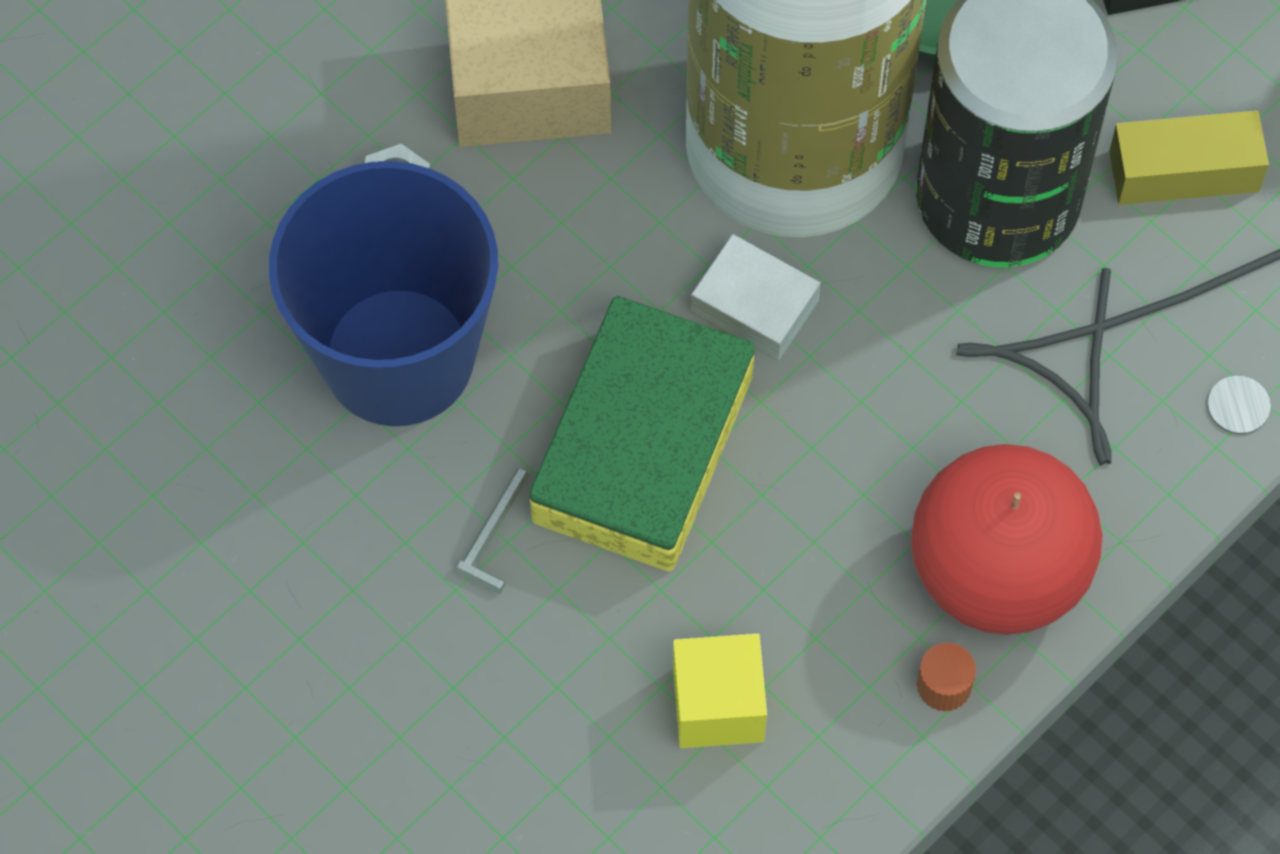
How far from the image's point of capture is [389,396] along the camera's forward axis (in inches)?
51.57

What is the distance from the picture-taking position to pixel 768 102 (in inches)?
50.71

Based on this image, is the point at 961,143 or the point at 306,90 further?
the point at 306,90

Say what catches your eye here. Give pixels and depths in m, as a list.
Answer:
- box [528,69]: 1.366 m
- hex key [488,534]: 1.329 m

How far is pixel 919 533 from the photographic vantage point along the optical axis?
128.7 centimetres

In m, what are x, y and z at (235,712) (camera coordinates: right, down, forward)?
(-0.151, 0.107, 1.306)

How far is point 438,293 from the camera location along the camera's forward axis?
4.475 ft

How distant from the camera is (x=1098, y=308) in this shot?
136.8 centimetres

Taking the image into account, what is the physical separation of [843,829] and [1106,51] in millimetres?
301

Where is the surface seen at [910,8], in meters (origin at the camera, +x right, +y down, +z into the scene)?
(0.097, -0.150, 1.255)

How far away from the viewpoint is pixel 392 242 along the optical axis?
1.343 m

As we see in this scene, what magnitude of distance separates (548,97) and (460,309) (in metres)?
0.091

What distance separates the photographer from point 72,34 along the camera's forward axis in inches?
55.98

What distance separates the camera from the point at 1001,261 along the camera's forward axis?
4.491ft

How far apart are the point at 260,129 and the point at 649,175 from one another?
0.158 m

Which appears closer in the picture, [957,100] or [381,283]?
[957,100]

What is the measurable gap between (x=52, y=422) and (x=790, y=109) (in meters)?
0.312

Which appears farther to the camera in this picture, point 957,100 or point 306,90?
point 306,90
